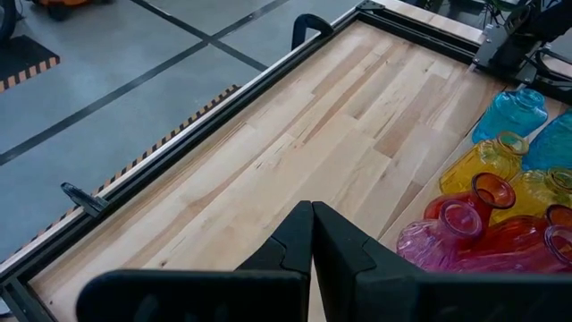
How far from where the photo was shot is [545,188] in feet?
1.07

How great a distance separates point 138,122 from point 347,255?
183.5 centimetres

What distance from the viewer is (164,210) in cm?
42.0

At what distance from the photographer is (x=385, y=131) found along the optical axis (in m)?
0.54

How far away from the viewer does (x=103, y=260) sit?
374mm

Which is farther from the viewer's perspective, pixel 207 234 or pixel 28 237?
pixel 28 237

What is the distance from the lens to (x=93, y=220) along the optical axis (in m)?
0.39

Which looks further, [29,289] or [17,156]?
[17,156]

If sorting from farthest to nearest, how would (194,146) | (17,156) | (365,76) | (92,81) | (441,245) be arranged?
(92,81) → (17,156) → (365,76) → (194,146) → (441,245)

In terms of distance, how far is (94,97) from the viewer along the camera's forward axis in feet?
5.75

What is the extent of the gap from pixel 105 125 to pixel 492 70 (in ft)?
5.88

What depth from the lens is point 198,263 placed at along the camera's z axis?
0.38 m

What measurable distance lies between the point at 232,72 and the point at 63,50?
1.21m

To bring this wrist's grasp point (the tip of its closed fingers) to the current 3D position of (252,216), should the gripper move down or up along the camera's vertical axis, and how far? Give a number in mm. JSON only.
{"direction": "down", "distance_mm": 59}

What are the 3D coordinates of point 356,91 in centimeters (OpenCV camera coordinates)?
(14.2, -14.8, 59.9)

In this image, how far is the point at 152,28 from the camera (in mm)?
2237

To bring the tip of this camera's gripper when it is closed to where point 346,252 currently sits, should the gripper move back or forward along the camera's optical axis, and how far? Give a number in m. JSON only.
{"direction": "back", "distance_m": 0.043}

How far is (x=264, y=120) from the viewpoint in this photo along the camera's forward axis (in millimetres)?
537

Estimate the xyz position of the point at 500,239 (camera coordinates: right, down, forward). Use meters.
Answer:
(0.229, 0.082, 0.309)

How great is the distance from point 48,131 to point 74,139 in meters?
0.17

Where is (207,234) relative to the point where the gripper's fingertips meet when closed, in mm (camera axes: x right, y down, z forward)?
(-122, 81, 294)

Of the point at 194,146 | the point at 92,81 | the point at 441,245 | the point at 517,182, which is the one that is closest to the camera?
the point at 441,245

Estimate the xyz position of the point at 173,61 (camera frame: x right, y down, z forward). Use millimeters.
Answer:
(-795, -711, 2007)

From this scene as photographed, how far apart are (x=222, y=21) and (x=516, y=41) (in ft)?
7.21

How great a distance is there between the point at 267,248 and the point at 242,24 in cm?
257.1

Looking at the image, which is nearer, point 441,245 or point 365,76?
point 441,245

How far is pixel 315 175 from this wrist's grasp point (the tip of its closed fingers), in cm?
36.4
